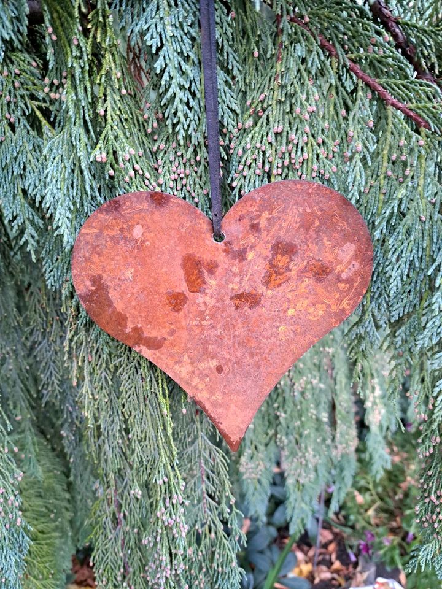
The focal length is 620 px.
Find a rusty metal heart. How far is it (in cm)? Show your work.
Location: (224, 286)
Edge pixels: (79, 298), (369, 276)
Apparent size = √((369 − 79)² + (298 − 276)²) = 291 px
Real size ≈ 12.4 cm
Depth = focal length × real size ÷ apparent size = 620 × 12.4 ÷ 291 = 26.4 cm
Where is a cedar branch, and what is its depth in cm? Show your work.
Location: (365, 78)
Edge pixels: (290, 16), (429, 128)
Apparent size = √((429 − 290)² + (128 − 16)²) = 179 px
Real size ≈ 7.7 cm
Depth = focal length × real size ÷ apparent size = 620 × 7.7 ÷ 179 = 26.7 cm
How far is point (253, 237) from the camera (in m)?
0.27
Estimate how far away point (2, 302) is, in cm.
34.5
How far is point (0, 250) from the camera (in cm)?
32.4
